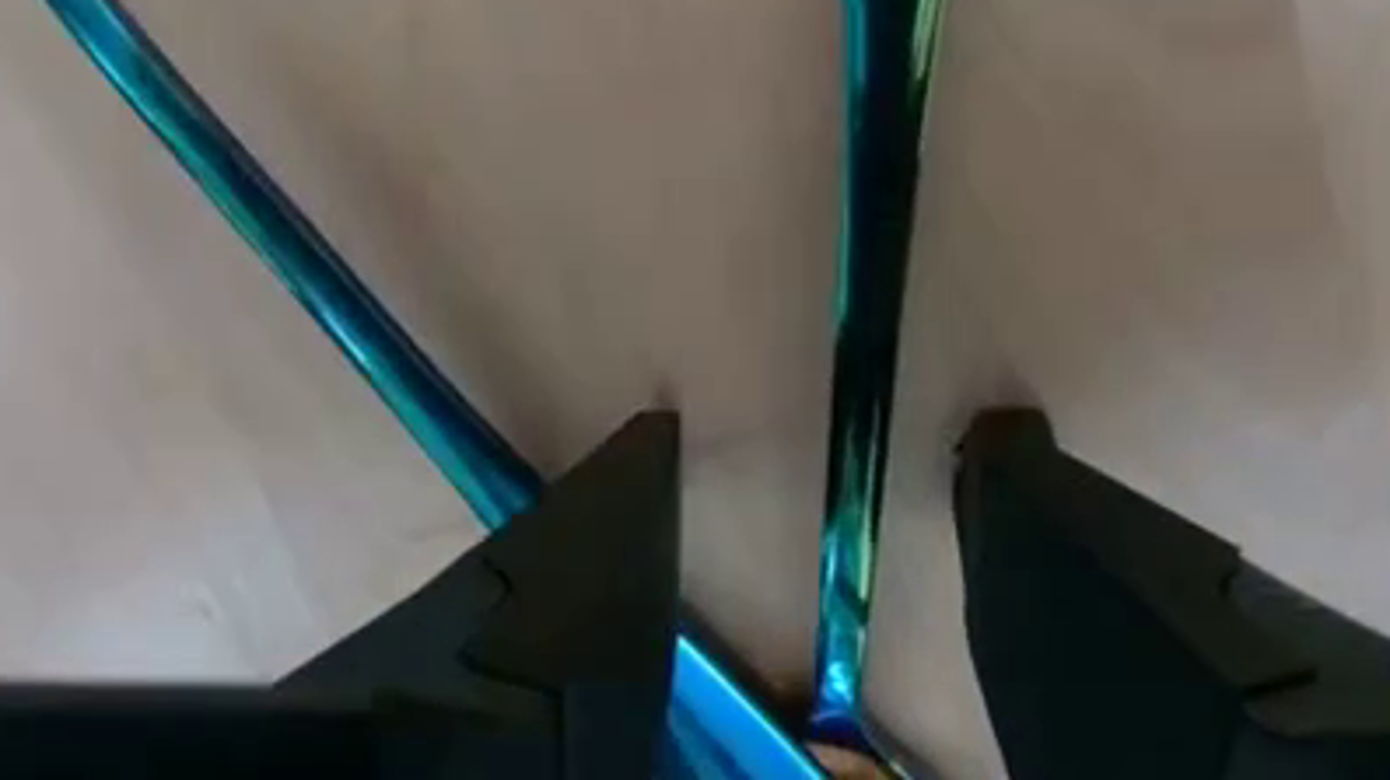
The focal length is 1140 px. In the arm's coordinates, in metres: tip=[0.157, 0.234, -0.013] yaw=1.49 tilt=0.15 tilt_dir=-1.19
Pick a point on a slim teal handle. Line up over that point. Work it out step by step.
Slim teal handle: pixel (891, 75)
Going straight down, the gripper lands at: (821, 446)
Gap right in the picture ≈ 0.004 m
Gap up in the picture ≈ 0.038 m
Picture right, in the arm's axes = (cos(yaw), sin(yaw)) = (cos(1.49), sin(1.49)) = (0.081, 0.997)
Picture up, in the arm's axes = (-sin(yaw), cos(yaw)) = (-0.997, 0.081)
Move = gap right * picture right + gap up * picture up = 0.004 * (0.081, 0.997) + 0.038 * (-0.997, 0.081) = (-0.038, 0.007) m
Goal = tip + move = (0.157, 0.234) + (-0.038, 0.007) = (0.119, 0.241) m
Distance to move = sqrt((-0.038)^2 + 0.007^2) = 0.039 m
Lined up before the move (within 0.02 m)? 0.039 >= 0.02, so no
